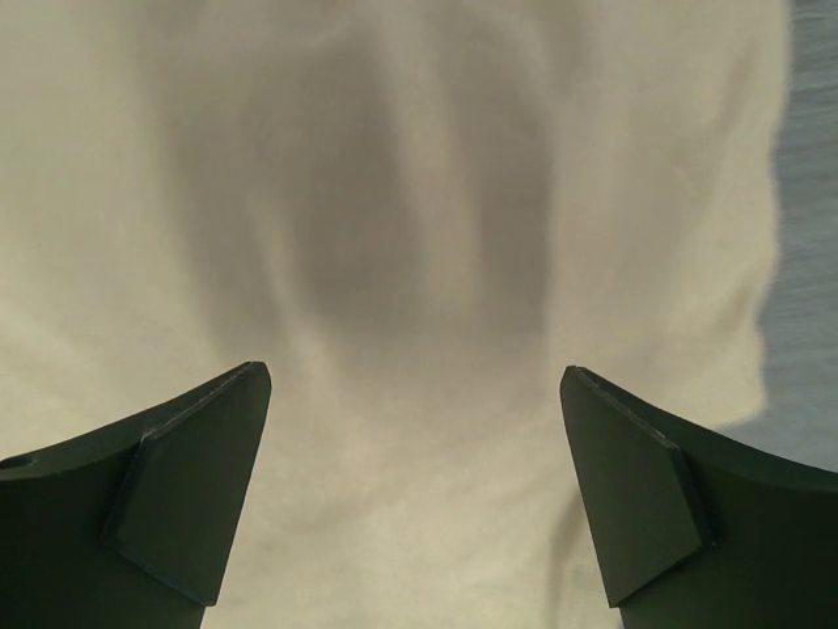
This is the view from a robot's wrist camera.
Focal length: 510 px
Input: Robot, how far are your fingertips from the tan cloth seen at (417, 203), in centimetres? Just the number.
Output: 6.5
